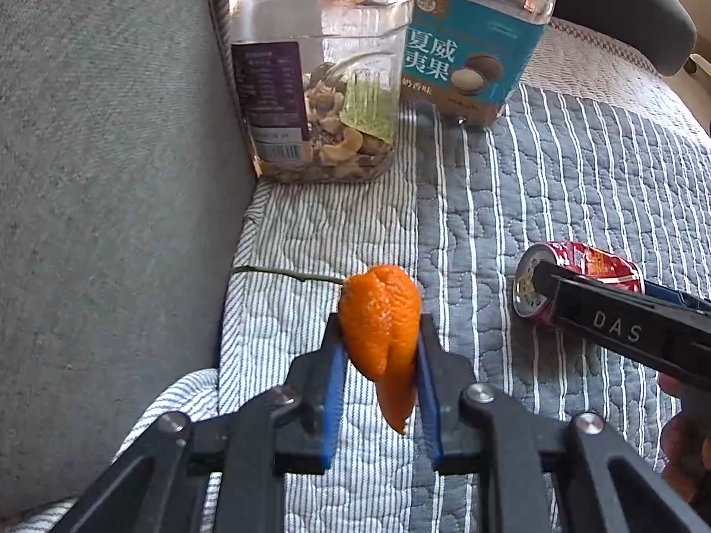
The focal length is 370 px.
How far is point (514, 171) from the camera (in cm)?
26.7
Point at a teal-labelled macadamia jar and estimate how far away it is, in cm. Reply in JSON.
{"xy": [478, 21], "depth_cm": 18.6}
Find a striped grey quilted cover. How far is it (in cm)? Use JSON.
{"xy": [561, 170], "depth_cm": 27.4}
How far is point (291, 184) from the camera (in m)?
0.24
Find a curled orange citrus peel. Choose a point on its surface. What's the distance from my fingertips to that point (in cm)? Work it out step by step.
Where the fingertips would meet: pixel (377, 329), depth ≈ 13.1 cm
Curled orange citrus peel: pixel (380, 330), depth ≈ 9.6 cm
Ahead = object depth - fingertip depth = 9.6 - 13.1 = -3.5 cm
Right of the fingertips ≈ 0.1 cm
Down from the fingertips ≈ -0.9 cm
Straight-line distance = sqrt(ahead^2 + right^2 + down^2) = sqrt((-3.5)^2 + 0.1^2 + (-0.9)^2) = 3.6 cm
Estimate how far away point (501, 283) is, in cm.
23.5
